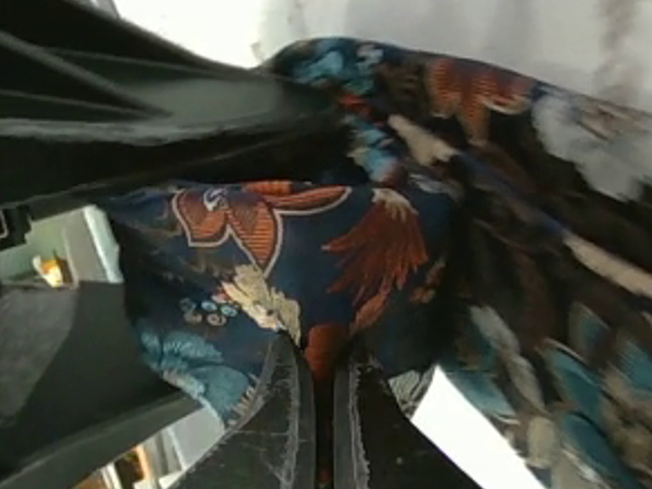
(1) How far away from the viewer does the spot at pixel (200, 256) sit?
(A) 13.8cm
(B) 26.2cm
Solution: A
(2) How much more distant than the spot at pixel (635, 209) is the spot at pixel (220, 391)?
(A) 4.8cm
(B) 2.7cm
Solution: A
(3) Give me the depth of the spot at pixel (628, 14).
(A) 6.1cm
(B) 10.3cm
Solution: B
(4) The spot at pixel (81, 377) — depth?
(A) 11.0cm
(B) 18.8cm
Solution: B
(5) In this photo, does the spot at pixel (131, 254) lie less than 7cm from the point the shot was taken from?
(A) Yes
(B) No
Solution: B
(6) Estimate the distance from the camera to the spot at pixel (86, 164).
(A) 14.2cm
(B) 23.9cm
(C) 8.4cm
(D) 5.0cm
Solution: A
